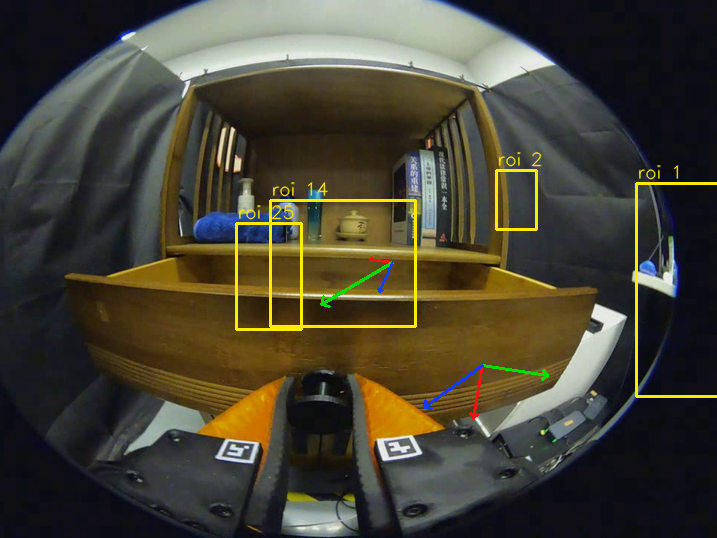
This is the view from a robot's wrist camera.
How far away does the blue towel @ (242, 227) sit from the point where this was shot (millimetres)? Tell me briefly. Somewhere near 387 millimeters.
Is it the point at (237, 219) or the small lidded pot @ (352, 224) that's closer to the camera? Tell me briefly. The point at (237, 219) is closer.
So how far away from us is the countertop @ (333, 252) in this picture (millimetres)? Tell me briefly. Roughly 338 millimeters from the viewpoint.
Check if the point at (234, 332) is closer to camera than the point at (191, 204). yes
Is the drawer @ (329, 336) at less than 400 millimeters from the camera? yes
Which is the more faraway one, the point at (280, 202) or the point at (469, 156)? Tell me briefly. My answer is the point at (280, 202).
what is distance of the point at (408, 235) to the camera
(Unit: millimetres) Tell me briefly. I'd say 540 millimeters.
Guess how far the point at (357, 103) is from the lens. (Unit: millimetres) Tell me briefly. I'd estimate 458 millimeters.
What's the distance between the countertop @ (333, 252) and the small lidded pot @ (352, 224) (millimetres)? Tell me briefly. It comes to 297 millimeters.
